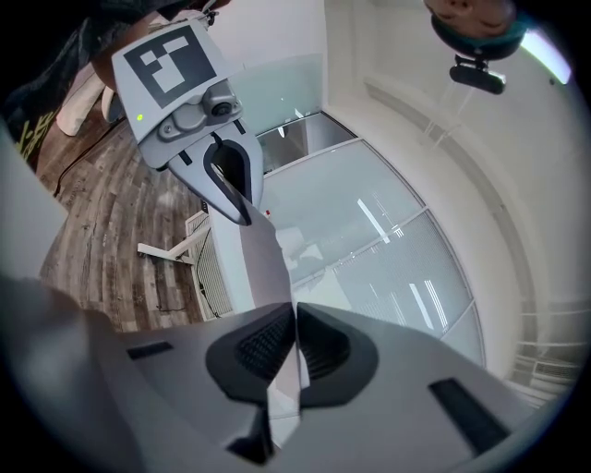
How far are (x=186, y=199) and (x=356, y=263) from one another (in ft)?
6.283

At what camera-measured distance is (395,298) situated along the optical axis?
811 millimetres

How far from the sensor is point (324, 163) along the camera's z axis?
124.3 centimetres

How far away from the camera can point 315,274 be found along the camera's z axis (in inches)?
37.91

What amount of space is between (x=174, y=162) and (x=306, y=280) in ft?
3.192

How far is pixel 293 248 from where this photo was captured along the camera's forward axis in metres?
0.888

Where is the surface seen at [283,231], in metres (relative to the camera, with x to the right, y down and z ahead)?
(-0.071, -0.033, 0.883)

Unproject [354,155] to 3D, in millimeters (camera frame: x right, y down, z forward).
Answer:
(595, -816, 1228)

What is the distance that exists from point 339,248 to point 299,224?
35.4 centimetres

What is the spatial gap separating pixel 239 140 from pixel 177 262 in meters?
1.278

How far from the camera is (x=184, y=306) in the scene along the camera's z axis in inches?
32.37

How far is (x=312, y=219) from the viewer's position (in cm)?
109.5

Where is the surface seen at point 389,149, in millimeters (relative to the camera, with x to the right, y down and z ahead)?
(1013, -942, 1186)

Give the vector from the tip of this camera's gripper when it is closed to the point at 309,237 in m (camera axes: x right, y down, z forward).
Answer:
(0.119, -0.043, 0.950)

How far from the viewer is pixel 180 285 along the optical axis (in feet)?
2.907

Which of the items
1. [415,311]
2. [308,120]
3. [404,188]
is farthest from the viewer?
[308,120]

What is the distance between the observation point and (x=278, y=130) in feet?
5.379

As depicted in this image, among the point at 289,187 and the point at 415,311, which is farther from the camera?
the point at 289,187

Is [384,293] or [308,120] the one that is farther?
[308,120]

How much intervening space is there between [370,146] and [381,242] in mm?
1070

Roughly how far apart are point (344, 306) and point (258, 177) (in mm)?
992

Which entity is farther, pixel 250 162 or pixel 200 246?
pixel 200 246

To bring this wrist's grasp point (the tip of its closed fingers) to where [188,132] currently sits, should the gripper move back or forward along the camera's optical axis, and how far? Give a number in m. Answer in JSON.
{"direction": "back", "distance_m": 0.023}

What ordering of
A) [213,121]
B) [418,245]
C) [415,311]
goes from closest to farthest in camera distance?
[213,121] < [415,311] < [418,245]

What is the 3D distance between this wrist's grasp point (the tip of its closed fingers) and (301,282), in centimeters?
90.3

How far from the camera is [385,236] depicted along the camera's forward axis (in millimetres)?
957

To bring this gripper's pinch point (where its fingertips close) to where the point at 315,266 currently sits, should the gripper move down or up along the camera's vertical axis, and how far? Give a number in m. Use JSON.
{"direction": "down", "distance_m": 0.164}
